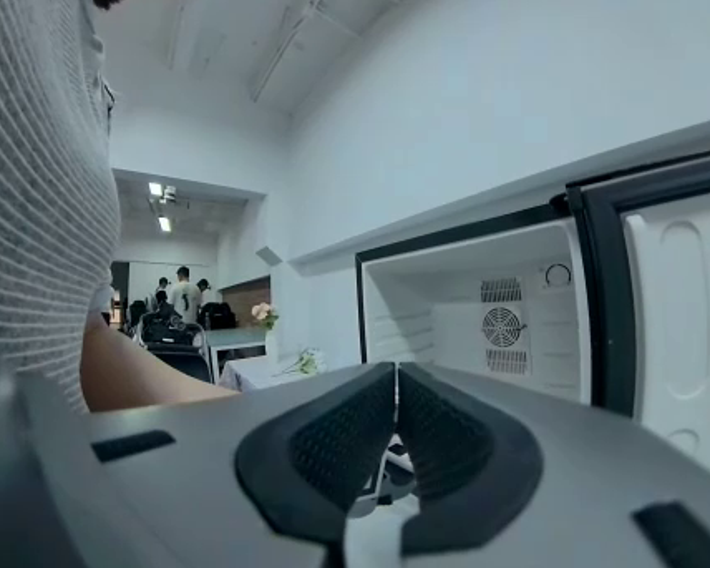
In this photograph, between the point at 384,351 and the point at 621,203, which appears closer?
the point at 621,203

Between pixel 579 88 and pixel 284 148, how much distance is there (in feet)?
8.747

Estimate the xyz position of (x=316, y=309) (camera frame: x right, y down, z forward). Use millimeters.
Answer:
(-331, 220, 2166)

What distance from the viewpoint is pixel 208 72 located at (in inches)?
77.15

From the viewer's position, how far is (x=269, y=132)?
2403 mm

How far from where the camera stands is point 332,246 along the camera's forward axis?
5.613ft

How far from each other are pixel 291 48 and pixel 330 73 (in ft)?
1.376

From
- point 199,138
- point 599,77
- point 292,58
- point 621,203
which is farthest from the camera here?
point 199,138

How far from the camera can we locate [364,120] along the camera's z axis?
4.522 ft

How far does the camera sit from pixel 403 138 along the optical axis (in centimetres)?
111.5

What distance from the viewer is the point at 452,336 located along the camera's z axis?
0.579 metres

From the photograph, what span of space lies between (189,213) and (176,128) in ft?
10.672

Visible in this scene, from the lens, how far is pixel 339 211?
1608 mm

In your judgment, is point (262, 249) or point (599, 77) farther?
point (262, 249)

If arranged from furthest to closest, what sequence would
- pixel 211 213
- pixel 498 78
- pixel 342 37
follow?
pixel 211 213
pixel 342 37
pixel 498 78

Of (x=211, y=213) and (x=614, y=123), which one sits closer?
(x=614, y=123)

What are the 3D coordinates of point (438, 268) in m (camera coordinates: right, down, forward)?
(0.174, -0.031, 0.504)

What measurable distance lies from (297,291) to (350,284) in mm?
863

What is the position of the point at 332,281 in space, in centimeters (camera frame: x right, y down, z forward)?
(-17.1, -1.7, 193.0)

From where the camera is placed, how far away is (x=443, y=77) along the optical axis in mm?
883

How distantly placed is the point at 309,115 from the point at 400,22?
4.011 ft

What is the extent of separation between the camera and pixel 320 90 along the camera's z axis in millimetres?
1907

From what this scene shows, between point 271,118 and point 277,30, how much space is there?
96.6 cm
